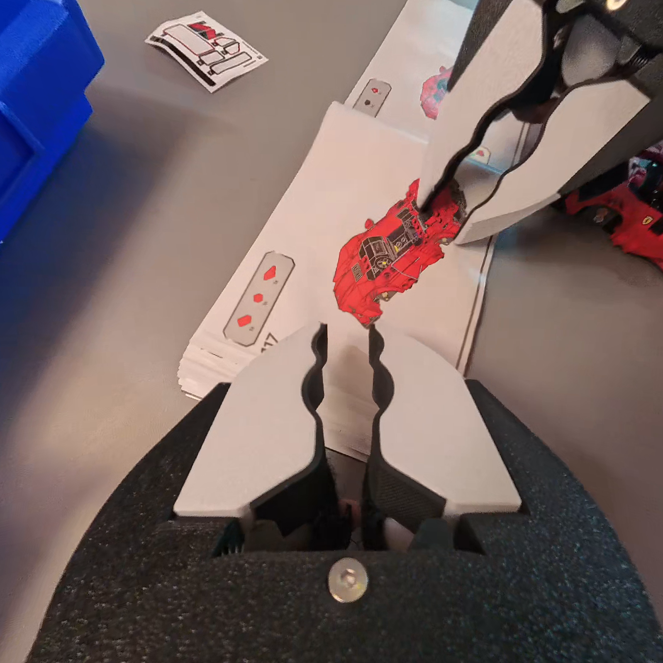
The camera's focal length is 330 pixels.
(1) Check: the open instruction booklet at [364, 191] nearer than 50 centimetres to camera?
Solution: yep
(2) i need the depth for the blue plastic bin at [6, 122]
Solution: approximately 14.5 centimetres
(3) Estimate how far from the lens point [643, 283] is.
Solution: approximately 20.3 centimetres
